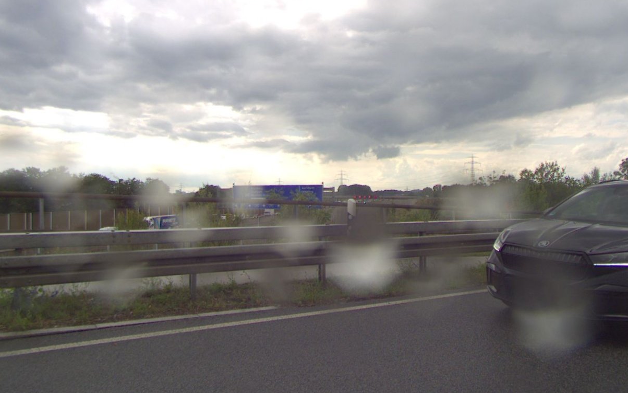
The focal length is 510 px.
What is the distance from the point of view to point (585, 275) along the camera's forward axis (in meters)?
6.25

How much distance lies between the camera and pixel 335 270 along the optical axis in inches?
326

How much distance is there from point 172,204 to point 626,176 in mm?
60521

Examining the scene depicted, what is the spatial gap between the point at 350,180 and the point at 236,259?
211cm

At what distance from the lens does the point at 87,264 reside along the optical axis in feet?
18.7

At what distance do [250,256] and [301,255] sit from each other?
0.77 meters

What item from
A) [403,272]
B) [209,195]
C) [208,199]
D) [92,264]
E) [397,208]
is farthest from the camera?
[397,208]

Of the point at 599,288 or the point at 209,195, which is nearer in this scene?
the point at 599,288

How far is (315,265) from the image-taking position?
7557mm

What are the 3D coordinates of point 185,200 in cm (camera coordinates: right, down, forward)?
(-285, 9, 1125)

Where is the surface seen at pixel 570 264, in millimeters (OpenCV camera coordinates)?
(2973, 753, 6120)

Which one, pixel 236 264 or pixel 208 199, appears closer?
pixel 236 264

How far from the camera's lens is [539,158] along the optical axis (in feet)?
223

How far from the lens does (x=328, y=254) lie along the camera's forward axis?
739cm

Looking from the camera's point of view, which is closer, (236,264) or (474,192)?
(236,264)

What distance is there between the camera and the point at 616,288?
235 inches

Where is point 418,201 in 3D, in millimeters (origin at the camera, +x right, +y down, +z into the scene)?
(2637, 129, 13198)

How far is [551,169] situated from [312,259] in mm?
66259

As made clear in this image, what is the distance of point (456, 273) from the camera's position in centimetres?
884

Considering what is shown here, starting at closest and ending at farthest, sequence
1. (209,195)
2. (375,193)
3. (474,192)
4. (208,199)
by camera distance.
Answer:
(209,195) → (208,199) → (375,193) → (474,192)

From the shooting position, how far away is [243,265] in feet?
22.1

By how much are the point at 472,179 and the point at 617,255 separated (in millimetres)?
58197

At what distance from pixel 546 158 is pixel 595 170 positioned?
42.2 feet
